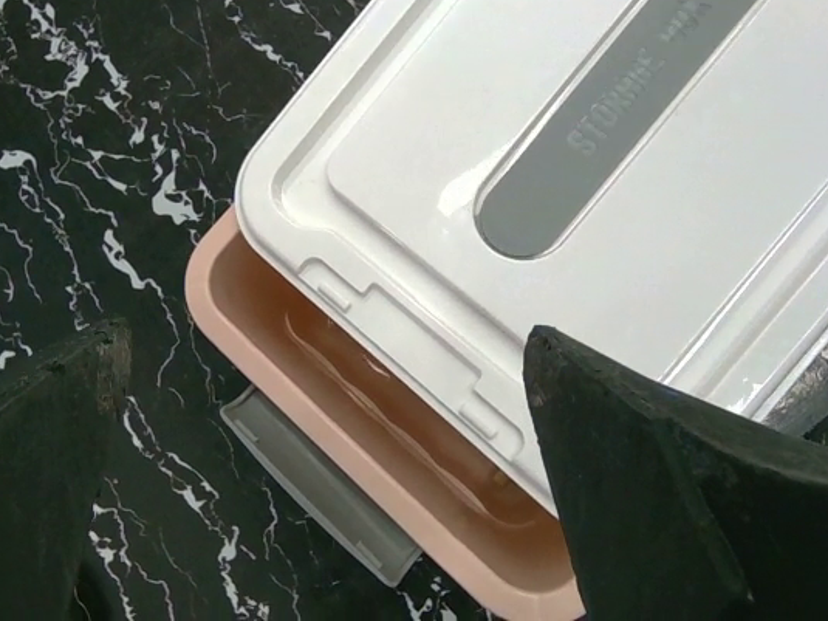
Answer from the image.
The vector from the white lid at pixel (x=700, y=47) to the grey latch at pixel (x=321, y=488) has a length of 23.3 centimeters.
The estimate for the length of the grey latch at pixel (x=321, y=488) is 9.9 centimeters.
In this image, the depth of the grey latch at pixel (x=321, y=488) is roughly 27.2 centimeters.
